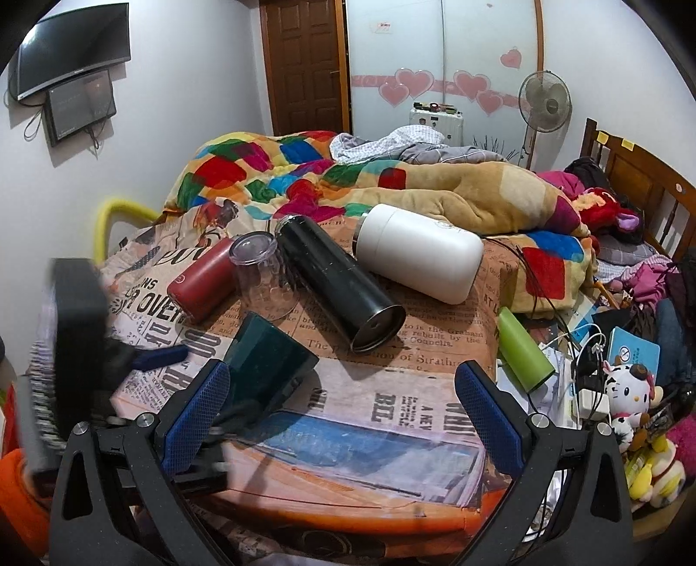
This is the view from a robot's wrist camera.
Say whether pixel (425, 314) is located less than 400 mm from the camera that shot this. Yes.
how far the green bottle at (524, 355) from the cup at (265, 361)
[mm] Use a full sentence. The 3D distance between the green bottle at (524, 355) and the cup at (265, 361) comes to 407 mm.
distance from the black flask at (339, 291) to the red bottle at (204, 283), in mm? Use a full sentence. The actual distance between the black flask at (339, 291) and the red bottle at (204, 283) is close to 162 mm.
What's the camera's distance to the quilt at (244, 173), in mm? Use a full sentence. The distance from the camera to the quilt at (244, 173) is 758 mm.
Of the cup at (265, 361) and pixel (172, 155), is the latter farther from the camera? Yes.
Distance to pixel (289, 205) exceeds distance to the white flask at (417, 252) by how much, in mm? Use a full sentence. Along the viewing axis, pixel (289, 205) lies beyond the white flask at (417, 252) by 363 mm.
Determine whether the red bottle at (204, 283) is located at a distance greater than 200 mm from the camera. Yes.
Depth to the green bottle at (524, 355), please. [mm] Use a full sentence. Along the camera's viewing axis, the green bottle at (524, 355) is 363 mm out.
